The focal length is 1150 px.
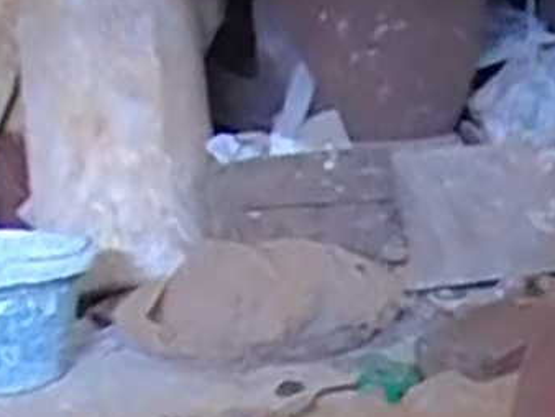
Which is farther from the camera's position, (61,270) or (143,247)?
(143,247)

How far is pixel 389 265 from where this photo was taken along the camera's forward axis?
5.444ft

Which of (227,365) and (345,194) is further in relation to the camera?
(345,194)

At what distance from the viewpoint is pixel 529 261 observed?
1821mm

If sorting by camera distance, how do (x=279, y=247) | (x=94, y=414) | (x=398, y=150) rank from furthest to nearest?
(x=398, y=150) > (x=279, y=247) > (x=94, y=414)

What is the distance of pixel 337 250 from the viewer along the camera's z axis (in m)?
1.588

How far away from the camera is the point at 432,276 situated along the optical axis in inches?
67.19

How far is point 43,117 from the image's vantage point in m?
1.756

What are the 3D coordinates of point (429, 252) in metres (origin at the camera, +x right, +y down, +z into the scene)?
(0.224, 0.065, 1.736)

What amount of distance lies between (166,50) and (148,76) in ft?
0.219

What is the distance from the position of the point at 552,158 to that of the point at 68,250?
94.9 cm

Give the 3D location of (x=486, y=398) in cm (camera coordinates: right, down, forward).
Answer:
(22.8, 20.7, 127.5)

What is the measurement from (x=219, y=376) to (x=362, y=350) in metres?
0.206

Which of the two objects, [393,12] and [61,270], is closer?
[61,270]

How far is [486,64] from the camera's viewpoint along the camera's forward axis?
2.110 meters

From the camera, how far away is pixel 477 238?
180.7cm

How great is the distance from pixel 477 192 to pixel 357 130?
0.712ft

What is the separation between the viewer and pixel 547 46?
2.237m

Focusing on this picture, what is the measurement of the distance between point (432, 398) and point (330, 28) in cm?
79.4

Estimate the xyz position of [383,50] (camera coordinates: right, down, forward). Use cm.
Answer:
(16.8, -25.3, 187.9)

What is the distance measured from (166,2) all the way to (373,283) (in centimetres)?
59.0

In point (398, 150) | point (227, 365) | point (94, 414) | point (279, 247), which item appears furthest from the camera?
point (398, 150)

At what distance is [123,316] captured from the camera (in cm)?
149.9
